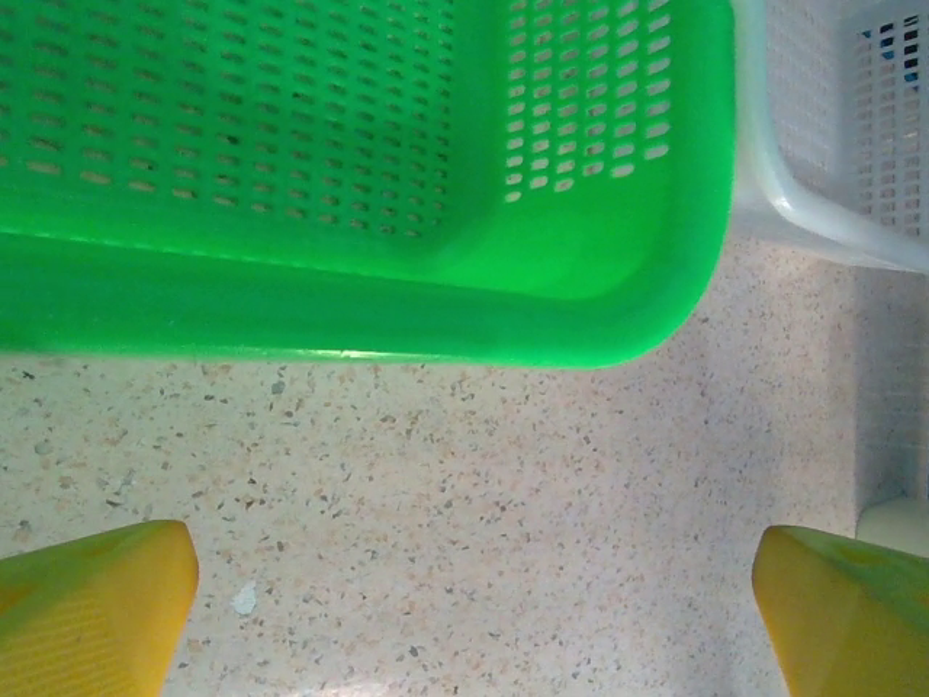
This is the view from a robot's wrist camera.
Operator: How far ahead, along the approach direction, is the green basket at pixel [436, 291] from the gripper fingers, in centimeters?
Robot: 5.0 cm.
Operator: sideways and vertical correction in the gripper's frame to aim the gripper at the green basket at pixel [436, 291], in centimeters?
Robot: 0.8 cm to the left / 2.7 cm up.
